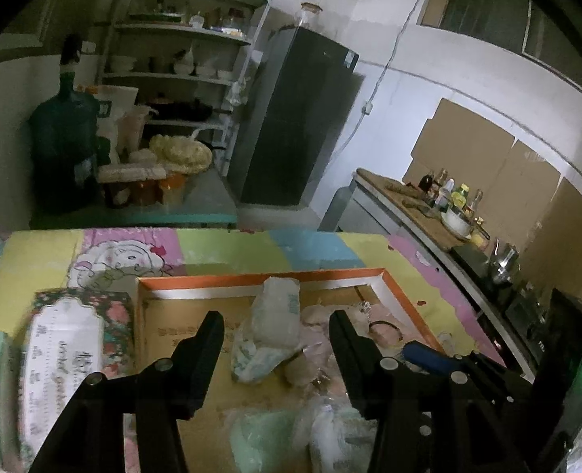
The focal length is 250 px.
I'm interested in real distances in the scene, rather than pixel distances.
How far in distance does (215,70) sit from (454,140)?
159.7 centimetres

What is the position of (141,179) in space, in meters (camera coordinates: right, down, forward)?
(-0.493, -0.197, 0.701)

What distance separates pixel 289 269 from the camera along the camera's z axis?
307mm

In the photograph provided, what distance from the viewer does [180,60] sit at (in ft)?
4.016

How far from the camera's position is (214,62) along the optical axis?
1.358 meters

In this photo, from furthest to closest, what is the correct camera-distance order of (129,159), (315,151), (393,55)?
(315,151), (393,55), (129,159)

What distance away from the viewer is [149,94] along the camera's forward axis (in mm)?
1386

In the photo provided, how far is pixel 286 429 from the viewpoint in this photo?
0.379 feet

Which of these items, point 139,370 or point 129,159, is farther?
point 129,159

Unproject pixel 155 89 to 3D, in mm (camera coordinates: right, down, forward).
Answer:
(-970, -1105, 1390)

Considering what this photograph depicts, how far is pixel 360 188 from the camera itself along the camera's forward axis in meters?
1.169

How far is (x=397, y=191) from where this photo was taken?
1102 millimetres

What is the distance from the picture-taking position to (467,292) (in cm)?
70.6

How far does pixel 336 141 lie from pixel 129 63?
5.760 ft

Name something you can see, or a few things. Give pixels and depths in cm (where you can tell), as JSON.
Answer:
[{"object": "orange-rimmed tray", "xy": [258, 279]}, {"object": "tall wrapped tissue pack", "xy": [277, 312], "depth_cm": 14.3}, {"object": "white wrapped pack", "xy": [338, 438], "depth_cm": 12.7}, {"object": "patchwork tablecloth", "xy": [220, 248], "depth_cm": 29.3}, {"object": "pale green soft pack", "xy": [258, 442], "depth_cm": 10.4}]

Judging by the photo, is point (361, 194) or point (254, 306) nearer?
point (254, 306)

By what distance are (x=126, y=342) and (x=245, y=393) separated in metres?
0.098

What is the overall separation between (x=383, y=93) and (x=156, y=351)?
200.5 cm
